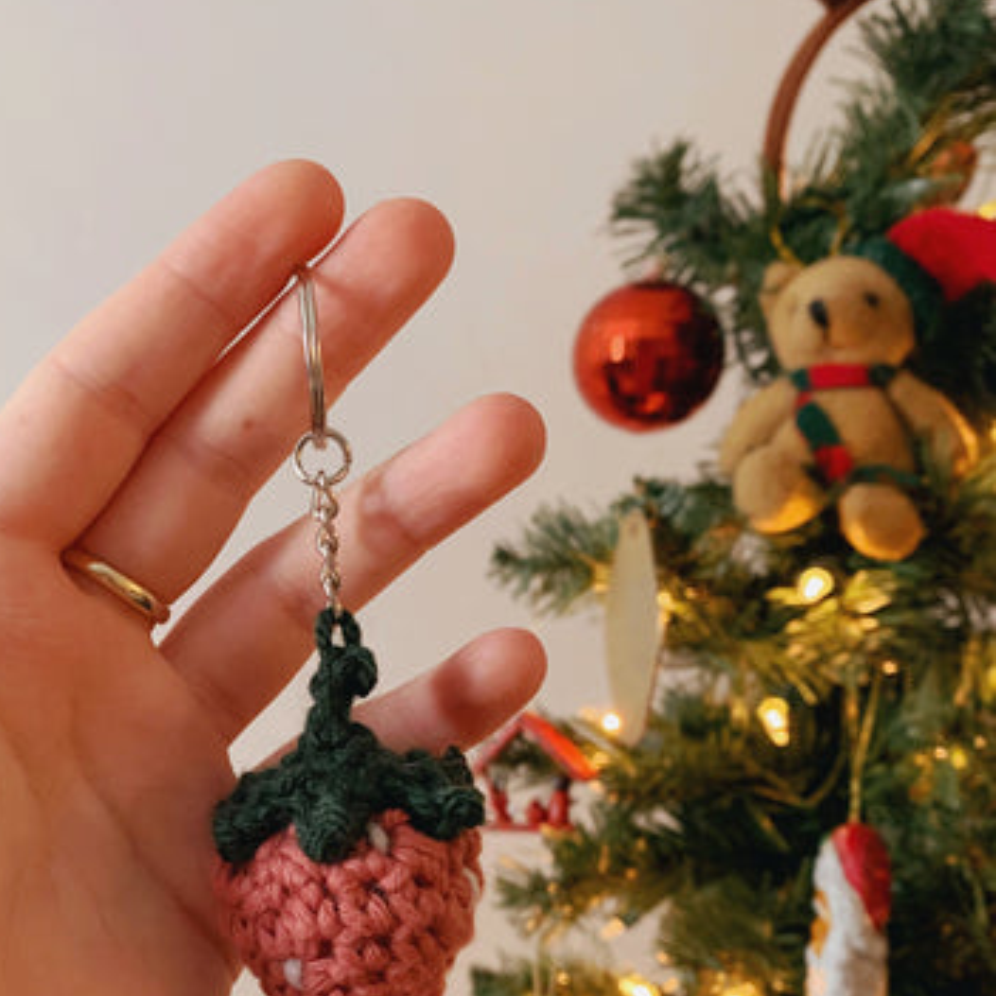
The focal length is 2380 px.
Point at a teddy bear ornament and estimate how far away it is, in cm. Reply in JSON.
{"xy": [858, 384], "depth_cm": 68.2}
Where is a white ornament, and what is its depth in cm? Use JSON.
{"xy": [849, 934], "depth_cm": 66.8}
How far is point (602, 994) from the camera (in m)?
0.768
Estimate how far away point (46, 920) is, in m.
0.592
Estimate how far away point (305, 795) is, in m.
0.558
